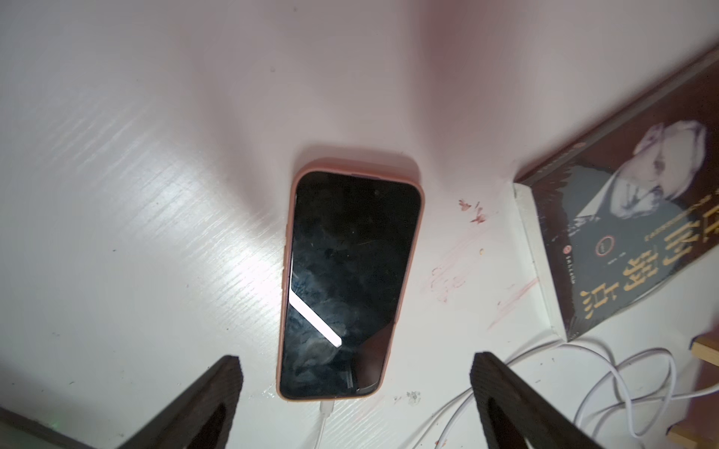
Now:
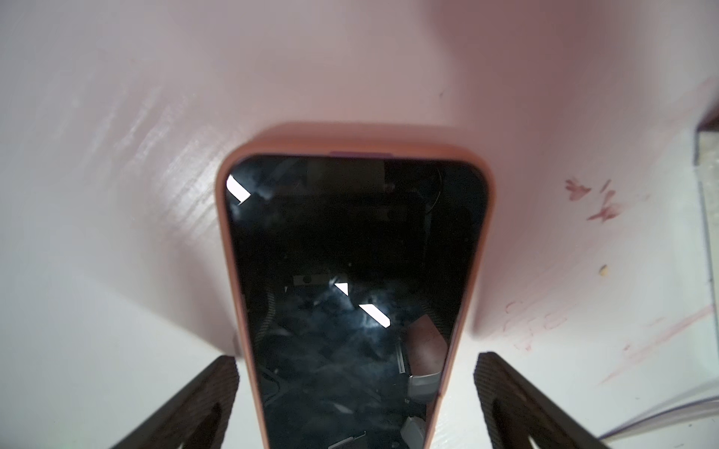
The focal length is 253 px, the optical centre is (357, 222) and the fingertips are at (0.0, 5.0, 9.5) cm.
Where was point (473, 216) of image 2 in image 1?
[414, 212]
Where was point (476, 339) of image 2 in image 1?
[416, 291]
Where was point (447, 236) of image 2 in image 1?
[401, 223]
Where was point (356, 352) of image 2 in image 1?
[350, 289]
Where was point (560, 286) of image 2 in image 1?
[460, 260]
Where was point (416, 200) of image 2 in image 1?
[387, 198]
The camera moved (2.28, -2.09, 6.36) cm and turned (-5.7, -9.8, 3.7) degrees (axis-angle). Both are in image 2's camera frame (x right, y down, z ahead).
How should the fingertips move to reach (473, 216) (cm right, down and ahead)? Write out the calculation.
Same point in image 1: (414, 212)
Lens distortion: small
With the camera's turn undone = (414, 212) rotated by (5.7, 9.8, -3.7) degrees = (461, 180)
Disparity in y = 180 − 216 = -36 px
Pixels from centre = 180 − 222 = -42 px
Depth = (focal length × move down − pixels from centre × move ahead) ÷ disparity = (253 × (-2.09) − (-42) × 6.36) ÷ (-36) = (-528.77 − (-267.12)) ÷ (-36) = -261.65 ÷ (-36) = 7.3 cm
Right of the camera = (x − centre x) × depth ÷ focal length = (473 − 357) × 7.3 ÷ 253 = 3.3 cm
Down from the camera = (y − centre y) × depth ÷ focal length = (216 − 222) × 7.3 ÷ 253 = -0.2 cm
From the fingertips = (right, down, depth) − fingertips = (3.3, -0.2, 7.3) − (0.0, 5.0, 9.5) = (3.3, -5.2, -2.2) cm
Between the fingers? no
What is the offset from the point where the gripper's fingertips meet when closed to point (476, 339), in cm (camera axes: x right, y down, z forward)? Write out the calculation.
Same point in image 1: (416, 291)
Lens distortion: small
With the camera's turn undone = (416, 291) rotated by (5.7, 9.8, -3.7) degrees = (466, 262)
Disparity in y = 262 − 339 = -77 px
Pixels from centre = 262 − 222 = 40 px
Depth = (focal length × move down − pixels from centre × move ahead) ÷ disparity = (253 × (-2.09) − 40 × 6.36) ÷ (-77) = (-528.77 − 254.4) ÷ (-77) = -783.17 ÷ (-77) = 10.2 cm
Right of the camera ≈ 4.8 cm
Down from the camera ≈ 4.4 cm
From the fingertips = (right, down, depth) − fingertips = (4.8, 4.4, 10.2) − (0.0, 5.0, 9.5) = (4.8, -0.6, 0.7) cm
Between the fingers? maybe
